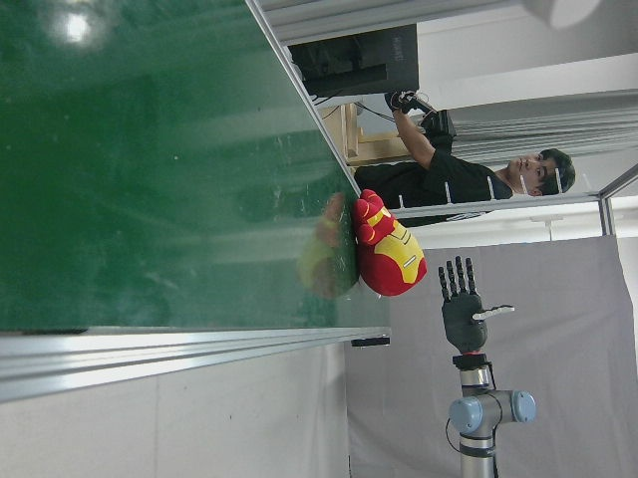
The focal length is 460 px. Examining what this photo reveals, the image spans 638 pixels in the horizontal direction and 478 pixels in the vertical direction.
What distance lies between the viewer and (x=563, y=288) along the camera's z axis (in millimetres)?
1584

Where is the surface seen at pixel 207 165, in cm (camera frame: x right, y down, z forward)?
(-6.7, -4.3, 27.2)

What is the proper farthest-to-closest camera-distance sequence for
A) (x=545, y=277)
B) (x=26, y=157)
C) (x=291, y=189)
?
(x=545, y=277) → (x=291, y=189) → (x=26, y=157)

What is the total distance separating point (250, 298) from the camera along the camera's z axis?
1.060 ft

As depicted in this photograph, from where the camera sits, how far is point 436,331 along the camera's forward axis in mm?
1662

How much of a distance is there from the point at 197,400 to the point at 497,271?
1.302 m

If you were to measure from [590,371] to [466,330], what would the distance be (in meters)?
0.547

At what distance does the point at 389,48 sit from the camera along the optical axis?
1.248m

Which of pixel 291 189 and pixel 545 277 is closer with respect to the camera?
pixel 291 189

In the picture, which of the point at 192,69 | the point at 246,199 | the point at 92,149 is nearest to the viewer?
the point at 92,149

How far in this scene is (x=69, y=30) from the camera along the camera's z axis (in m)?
0.166

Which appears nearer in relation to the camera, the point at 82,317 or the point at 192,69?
the point at 82,317

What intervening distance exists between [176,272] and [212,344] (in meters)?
0.057

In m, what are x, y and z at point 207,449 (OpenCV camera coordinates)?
(-0.163, 0.305, 0.665)

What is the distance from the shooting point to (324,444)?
4.400ft

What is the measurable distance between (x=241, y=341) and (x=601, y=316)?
1.594 meters

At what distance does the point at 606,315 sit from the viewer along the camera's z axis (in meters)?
1.531

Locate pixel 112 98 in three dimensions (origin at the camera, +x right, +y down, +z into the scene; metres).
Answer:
(-0.085, -0.058, 0.188)

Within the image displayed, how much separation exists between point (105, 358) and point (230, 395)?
61.6 centimetres

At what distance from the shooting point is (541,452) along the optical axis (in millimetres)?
1498

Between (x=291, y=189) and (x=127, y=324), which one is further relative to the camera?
(x=291, y=189)

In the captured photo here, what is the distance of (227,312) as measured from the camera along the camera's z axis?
28.4 cm

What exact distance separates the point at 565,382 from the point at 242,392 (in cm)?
120.8
